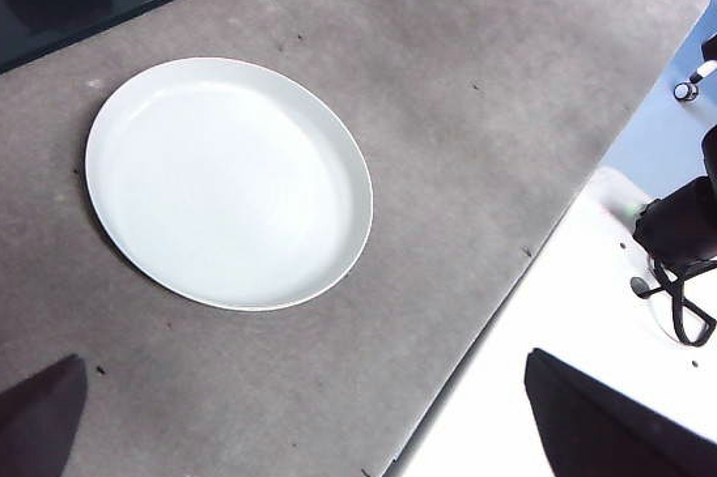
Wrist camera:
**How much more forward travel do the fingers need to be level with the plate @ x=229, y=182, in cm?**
About 27.4 centimeters.

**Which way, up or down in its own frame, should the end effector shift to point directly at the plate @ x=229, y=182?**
It's down.

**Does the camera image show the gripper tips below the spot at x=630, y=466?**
No.

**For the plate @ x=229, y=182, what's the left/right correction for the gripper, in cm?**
Should be 5.3 centimeters to the left.

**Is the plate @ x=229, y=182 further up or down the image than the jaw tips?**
The plate @ x=229, y=182 is further up in the image.

